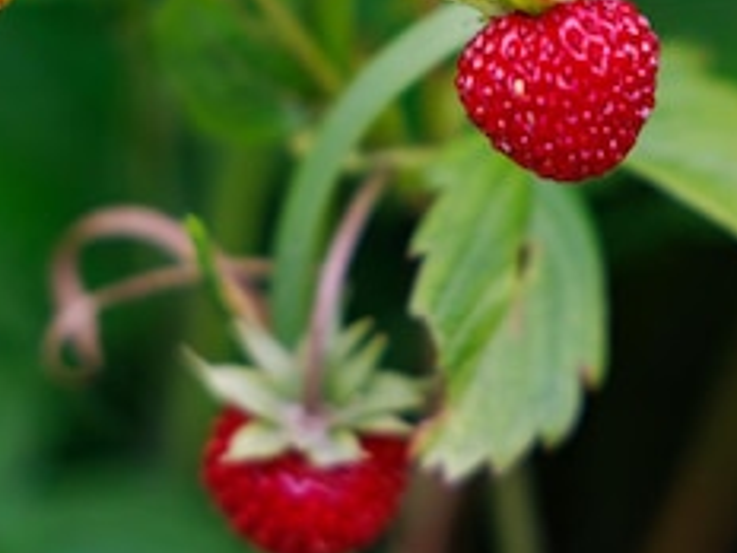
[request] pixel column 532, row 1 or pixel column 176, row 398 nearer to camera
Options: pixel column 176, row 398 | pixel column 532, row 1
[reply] pixel column 532, row 1
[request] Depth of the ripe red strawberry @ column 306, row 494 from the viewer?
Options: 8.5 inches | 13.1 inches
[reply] 8.5 inches
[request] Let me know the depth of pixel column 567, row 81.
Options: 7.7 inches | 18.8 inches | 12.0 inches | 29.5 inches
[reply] 7.7 inches
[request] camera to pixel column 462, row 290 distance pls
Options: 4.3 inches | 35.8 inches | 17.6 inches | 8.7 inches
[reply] 8.7 inches
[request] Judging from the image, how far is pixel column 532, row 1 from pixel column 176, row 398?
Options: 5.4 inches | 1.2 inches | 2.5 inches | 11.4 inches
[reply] 5.4 inches
